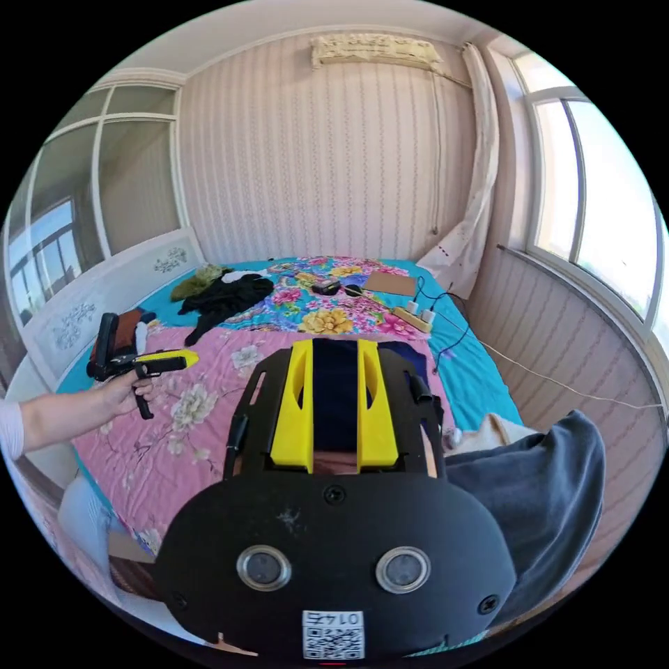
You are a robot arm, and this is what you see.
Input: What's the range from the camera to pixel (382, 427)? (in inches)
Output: Roughly 2.7 inches from the viewpoint.
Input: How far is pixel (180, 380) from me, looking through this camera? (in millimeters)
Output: It's 551 millimeters away.
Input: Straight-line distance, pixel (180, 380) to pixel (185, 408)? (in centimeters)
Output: Best guess: 14.2 centimeters.
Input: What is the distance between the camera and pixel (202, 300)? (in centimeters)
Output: I'd estimate 96.2 centimeters.
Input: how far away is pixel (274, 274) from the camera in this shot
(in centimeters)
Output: Depth: 129.0 centimeters.
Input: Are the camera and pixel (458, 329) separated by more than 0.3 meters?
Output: yes
